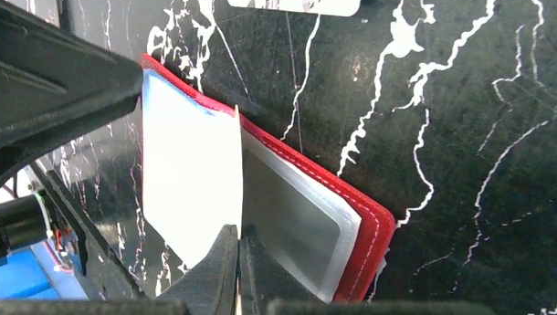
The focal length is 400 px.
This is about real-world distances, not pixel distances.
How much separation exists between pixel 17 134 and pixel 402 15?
152 mm

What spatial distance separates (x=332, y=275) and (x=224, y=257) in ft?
0.178

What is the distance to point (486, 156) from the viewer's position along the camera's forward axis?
101 millimetres

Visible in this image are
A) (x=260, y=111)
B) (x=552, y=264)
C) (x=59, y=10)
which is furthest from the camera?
(x=59, y=10)

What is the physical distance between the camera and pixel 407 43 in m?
0.108

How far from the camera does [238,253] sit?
11.0 cm

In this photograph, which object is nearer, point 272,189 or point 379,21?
point 379,21

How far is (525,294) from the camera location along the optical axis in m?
0.102

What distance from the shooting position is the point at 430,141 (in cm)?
11.0

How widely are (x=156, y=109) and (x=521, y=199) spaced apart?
0.156 meters

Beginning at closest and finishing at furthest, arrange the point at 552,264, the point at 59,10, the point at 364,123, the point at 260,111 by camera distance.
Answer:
the point at 552,264
the point at 364,123
the point at 260,111
the point at 59,10

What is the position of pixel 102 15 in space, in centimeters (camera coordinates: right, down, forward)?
(-10.7, -8.6, 23.7)

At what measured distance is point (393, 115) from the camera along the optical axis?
116 millimetres

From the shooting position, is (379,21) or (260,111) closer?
(379,21)

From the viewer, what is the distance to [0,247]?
0.417m

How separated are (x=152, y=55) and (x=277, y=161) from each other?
10.1 centimetres

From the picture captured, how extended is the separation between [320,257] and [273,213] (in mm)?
27

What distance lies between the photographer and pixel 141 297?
0.334m

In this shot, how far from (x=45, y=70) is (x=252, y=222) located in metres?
0.110

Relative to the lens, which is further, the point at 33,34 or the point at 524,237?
the point at 33,34

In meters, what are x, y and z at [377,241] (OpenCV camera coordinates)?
(0.031, 0.027, 0.127)

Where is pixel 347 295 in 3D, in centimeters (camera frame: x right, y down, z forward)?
(2.5, 5.0, 14.3)

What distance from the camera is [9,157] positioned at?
19.5cm
